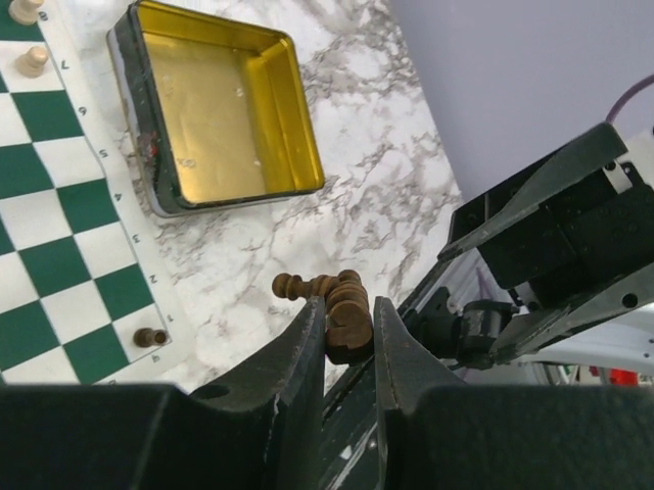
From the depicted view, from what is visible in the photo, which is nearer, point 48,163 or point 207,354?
point 48,163

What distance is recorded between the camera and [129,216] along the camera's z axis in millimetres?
390

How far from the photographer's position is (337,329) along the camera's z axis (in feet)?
0.464

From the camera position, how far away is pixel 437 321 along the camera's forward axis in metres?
0.642

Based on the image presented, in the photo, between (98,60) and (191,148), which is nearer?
(98,60)

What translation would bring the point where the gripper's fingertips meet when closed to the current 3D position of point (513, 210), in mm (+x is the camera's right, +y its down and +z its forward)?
(89, -38, 73)

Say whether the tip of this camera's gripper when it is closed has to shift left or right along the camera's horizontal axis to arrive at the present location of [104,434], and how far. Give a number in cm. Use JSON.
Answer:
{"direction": "left", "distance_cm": 2.4}

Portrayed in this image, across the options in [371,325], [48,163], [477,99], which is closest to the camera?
[371,325]

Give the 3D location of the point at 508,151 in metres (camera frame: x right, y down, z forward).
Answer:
(0.324, -0.167, 0.760)

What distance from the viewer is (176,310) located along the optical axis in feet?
1.333

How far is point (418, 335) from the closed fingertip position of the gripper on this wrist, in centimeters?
51.5

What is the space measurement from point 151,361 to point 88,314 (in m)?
0.064

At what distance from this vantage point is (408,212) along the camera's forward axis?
0.684 m

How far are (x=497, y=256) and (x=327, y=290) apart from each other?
0.141 meters

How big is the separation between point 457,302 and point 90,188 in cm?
57.3

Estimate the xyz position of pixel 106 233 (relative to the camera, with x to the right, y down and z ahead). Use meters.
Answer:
(-0.176, -0.009, 0.375)

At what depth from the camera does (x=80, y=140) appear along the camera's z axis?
0.371 metres

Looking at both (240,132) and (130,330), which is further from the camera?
(240,132)

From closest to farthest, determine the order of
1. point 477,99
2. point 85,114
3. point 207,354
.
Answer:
point 85,114 < point 207,354 < point 477,99

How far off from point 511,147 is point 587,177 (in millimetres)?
562

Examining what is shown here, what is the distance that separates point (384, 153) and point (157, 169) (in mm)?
368

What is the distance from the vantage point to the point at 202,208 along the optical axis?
38.8cm

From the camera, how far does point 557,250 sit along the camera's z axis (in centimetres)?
24.9

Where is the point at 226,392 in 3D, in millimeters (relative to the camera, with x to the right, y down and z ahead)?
(-16, 24, 74)

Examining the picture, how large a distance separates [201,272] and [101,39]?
216 millimetres

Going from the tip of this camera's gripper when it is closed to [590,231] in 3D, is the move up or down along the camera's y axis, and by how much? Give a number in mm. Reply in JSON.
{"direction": "up", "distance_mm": 29}

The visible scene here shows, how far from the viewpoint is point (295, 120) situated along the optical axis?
498mm
